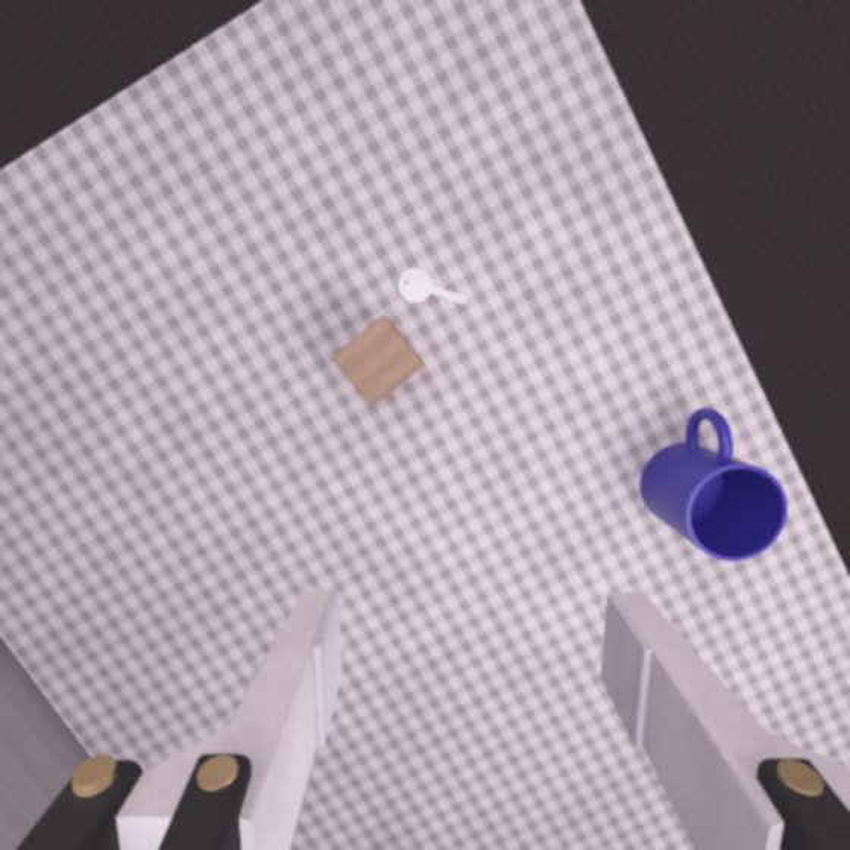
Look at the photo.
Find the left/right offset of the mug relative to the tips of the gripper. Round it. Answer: 10 inches to the right
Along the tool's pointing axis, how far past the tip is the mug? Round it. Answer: about 13 inches
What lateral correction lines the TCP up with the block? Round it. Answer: 2 inches to the left
